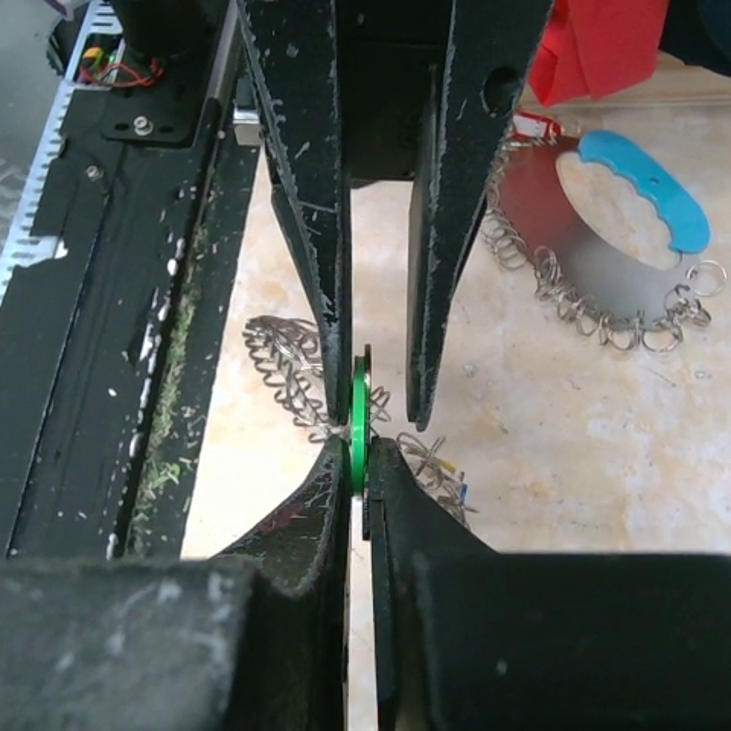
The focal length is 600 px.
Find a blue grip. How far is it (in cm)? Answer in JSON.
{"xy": [646, 171], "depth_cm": 42.0}
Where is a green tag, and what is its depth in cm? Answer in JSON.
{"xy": [357, 408], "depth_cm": 14.1}
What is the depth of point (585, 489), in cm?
35.6
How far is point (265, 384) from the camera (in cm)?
38.5
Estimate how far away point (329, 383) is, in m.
0.148
